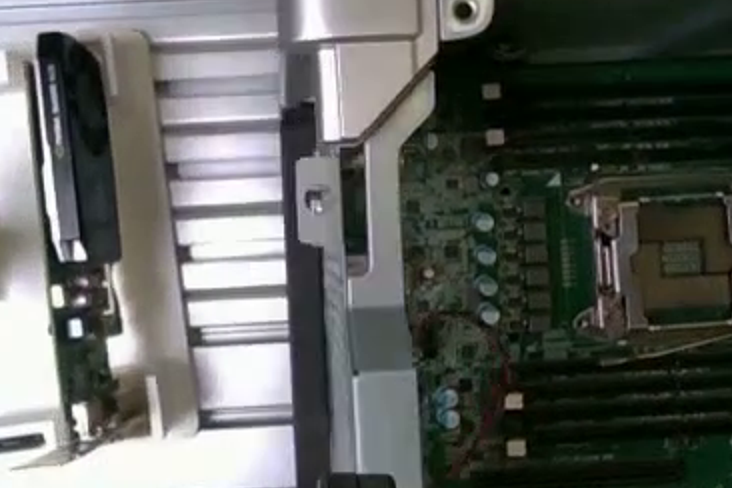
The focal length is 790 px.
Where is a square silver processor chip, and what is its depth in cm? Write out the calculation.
Pixel: (685, 261)
Endpoints: (674, 175), (684, 326)
Apparent size = √((684 − 674)² + (326 − 175)²) = 151 px
Physical size ≈ 7.0 cm
Depth = focal length × physical size ÷ apparent size = 790 × 7.0 ÷ 151 = 36.6 cm
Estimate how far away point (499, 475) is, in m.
0.36
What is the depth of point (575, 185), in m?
0.36
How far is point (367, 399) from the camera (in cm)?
20.6
